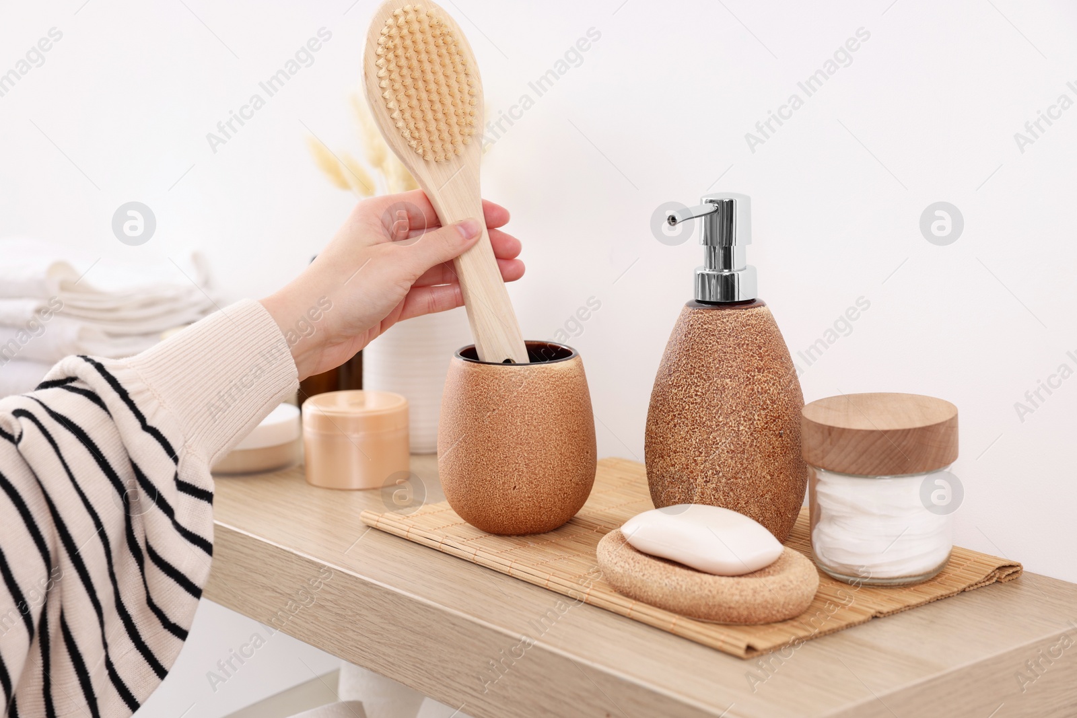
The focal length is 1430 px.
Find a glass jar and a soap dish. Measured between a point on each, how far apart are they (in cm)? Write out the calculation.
Glass jar: at (881, 484), depth ~ 75.2 cm
Soap dish: at (711, 590), depth ~ 72.6 cm
Gap across the image ~ 10.6 cm
Depth gap = 75.2 - 72.6 = 2.6 cm
Straight-line distance = sqrt(gap across the image**2 + depth gap**2) = sqrt(10.6**2 + 2.6**2) = 10.9 cm
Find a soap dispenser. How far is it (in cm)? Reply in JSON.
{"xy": [728, 387], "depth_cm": 80.8}
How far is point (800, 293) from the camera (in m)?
0.946
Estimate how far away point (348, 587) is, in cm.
81.5
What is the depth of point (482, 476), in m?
0.834
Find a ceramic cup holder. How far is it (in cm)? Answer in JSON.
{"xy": [517, 441], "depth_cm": 82.7}
